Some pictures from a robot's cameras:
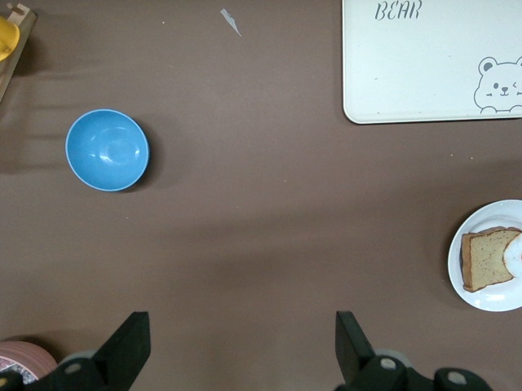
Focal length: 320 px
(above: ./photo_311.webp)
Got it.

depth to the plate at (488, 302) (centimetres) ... 62
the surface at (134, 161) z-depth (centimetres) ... 56
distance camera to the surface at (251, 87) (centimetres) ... 56
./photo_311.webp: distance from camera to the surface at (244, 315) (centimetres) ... 63
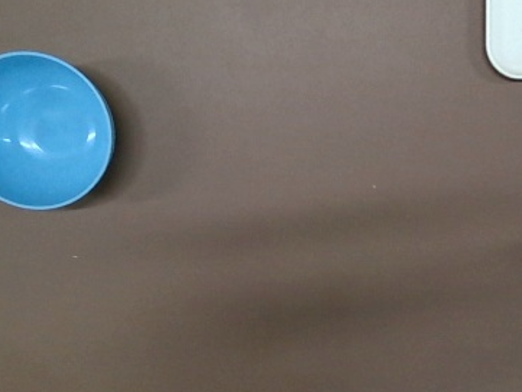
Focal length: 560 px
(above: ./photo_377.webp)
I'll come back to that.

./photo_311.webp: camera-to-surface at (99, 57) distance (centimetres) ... 54
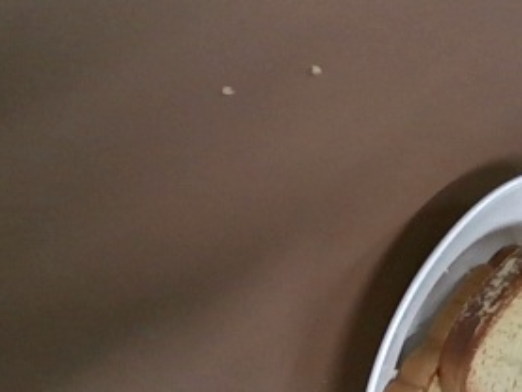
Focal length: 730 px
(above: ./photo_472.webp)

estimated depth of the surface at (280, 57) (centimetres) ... 28
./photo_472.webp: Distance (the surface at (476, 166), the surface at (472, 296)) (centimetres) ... 7
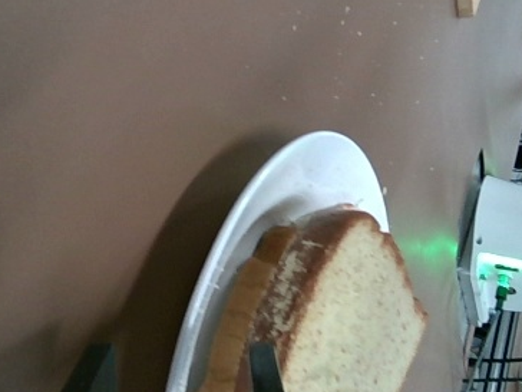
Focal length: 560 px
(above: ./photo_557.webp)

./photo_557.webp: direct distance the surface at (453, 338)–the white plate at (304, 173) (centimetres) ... 58
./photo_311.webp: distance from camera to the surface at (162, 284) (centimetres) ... 61
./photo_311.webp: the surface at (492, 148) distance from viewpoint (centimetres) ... 60
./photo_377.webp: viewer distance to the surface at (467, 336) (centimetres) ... 56
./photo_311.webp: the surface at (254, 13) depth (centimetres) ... 54
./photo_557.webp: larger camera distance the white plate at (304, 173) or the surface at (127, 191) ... white plate at (304, 173)
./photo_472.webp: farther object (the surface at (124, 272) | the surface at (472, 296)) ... surface at (472, 296)
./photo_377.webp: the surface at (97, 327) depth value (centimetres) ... 59
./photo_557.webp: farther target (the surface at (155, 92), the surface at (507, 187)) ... surface at (507, 187)
